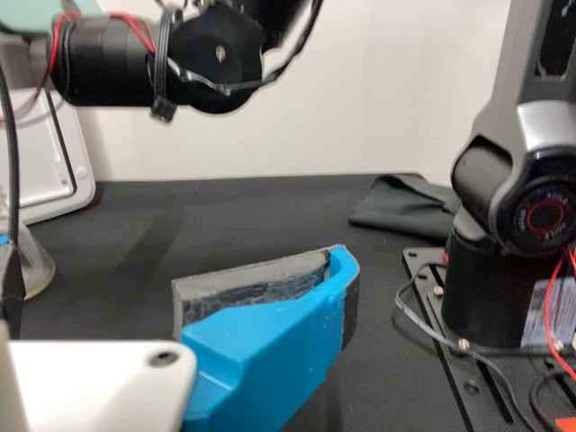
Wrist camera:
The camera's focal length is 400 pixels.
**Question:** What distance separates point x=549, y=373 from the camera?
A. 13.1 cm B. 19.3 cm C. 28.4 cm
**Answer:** C

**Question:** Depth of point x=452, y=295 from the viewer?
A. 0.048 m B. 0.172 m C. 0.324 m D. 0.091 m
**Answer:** C

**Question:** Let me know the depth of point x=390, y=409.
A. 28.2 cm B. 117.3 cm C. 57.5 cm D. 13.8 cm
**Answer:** A

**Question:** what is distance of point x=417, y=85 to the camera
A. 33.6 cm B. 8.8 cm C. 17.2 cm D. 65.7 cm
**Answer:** D

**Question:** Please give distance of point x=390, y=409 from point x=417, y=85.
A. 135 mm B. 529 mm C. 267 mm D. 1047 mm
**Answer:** B

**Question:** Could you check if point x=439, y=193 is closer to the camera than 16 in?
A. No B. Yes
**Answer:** A

